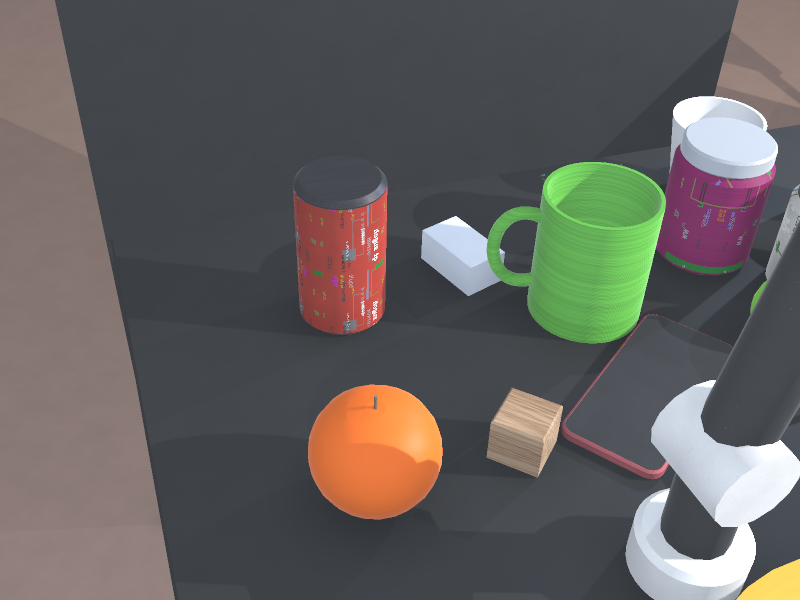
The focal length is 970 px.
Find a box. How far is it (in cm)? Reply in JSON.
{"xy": [459, 255], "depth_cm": 76.0}
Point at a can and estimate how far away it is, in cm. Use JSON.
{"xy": [341, 243], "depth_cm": 66.9}
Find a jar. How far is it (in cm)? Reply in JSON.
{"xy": [716, 195], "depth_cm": 74.1}
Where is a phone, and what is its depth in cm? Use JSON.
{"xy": [642, 392], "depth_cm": 67.9}
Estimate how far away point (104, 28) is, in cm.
101.0
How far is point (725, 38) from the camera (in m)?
1.28
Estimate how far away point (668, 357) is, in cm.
70.7
